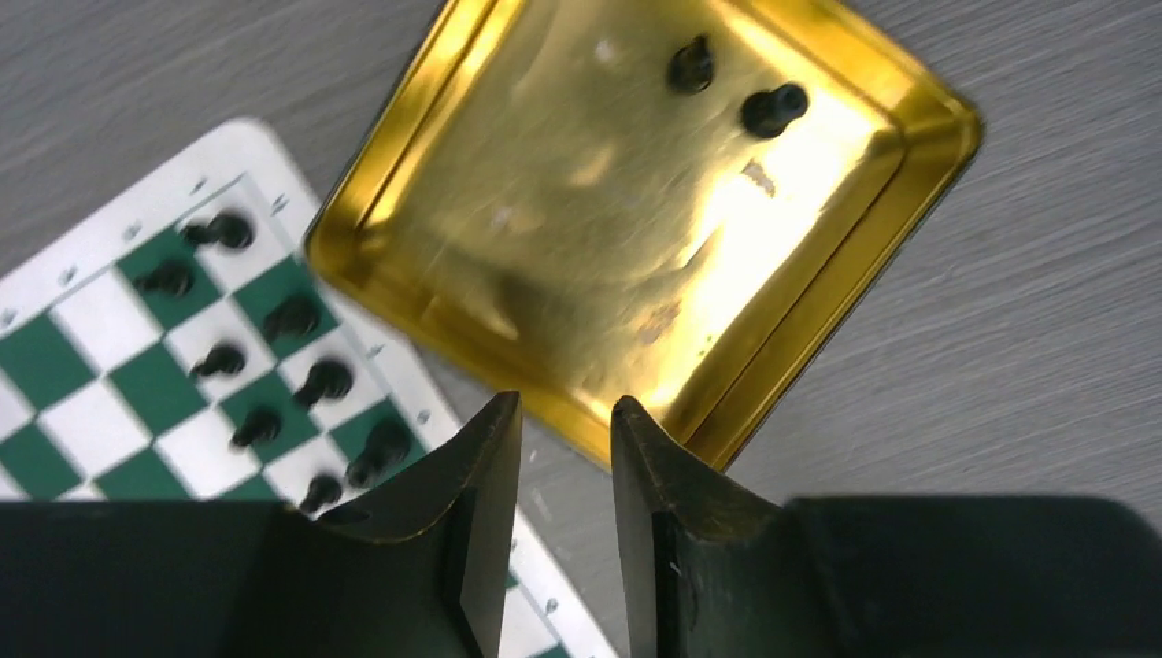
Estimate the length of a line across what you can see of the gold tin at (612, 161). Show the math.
Physical span ≈ 17.2 cm
Endpoints: (427, 37), (841, 315)
Span in pixels = √((841 − 427)² + (315 − 37)²) = 499 px
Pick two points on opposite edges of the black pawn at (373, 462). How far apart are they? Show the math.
Physical span ≈ 3.4 cm
Endpoints: (354, 486), (402, 426)
Span in pixels = √((402 − 354)² + (486 − 426)²) = 77 px
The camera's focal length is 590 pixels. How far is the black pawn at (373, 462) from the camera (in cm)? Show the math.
Depth = focal length × physical span ÷ span in pixels = 590 × 3.4 ÷ 77 = 26.1 cm
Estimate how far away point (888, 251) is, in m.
0.201
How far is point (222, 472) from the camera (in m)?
0.277
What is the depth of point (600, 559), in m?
0.282
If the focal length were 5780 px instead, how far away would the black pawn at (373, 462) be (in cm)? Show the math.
Depth = focal length × physical span ÷ span in pixels = 5780 × 3.4 ÷ 77 = 255.2 cm
